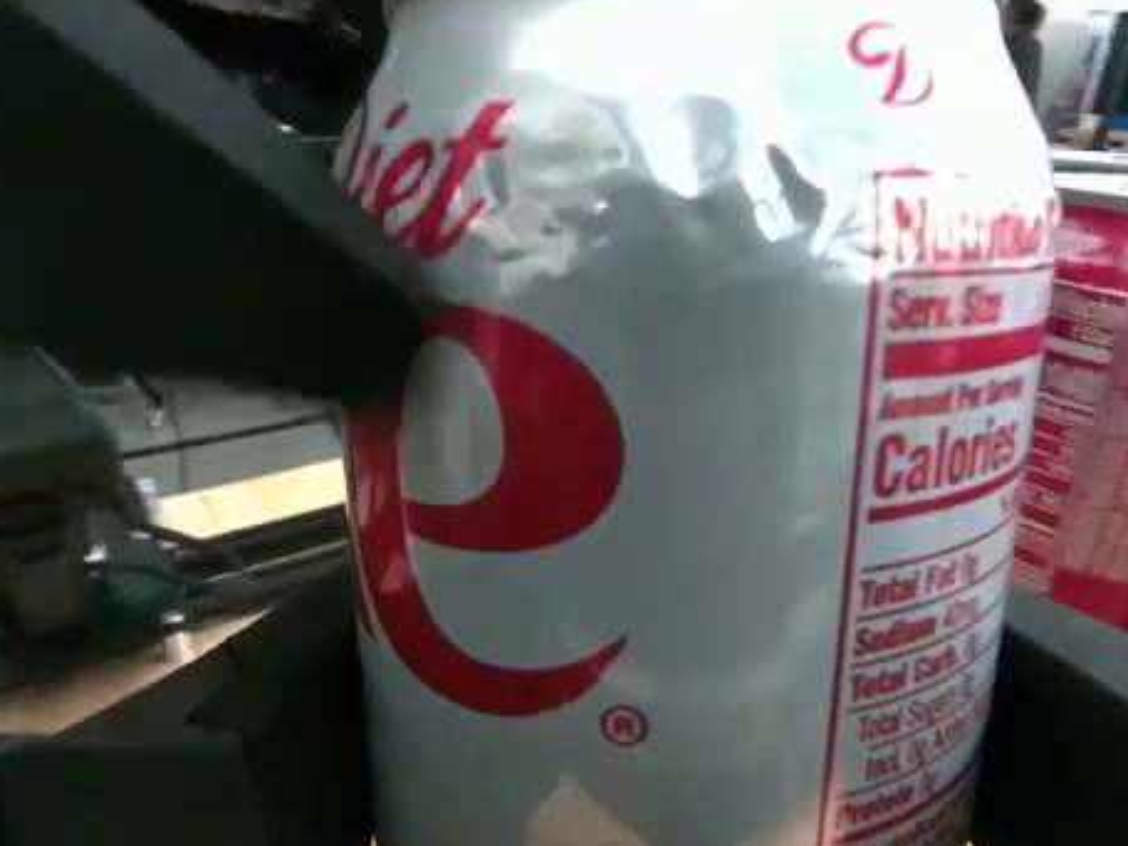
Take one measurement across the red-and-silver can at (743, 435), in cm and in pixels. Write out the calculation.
True size ≈ 5.9 cm
Opposite edges: (350, 435), (1027, 435)
Apparent size = 1027 - 350 = 677 px
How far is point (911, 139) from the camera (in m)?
0.059
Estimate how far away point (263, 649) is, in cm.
7.2
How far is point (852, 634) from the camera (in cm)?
6.4
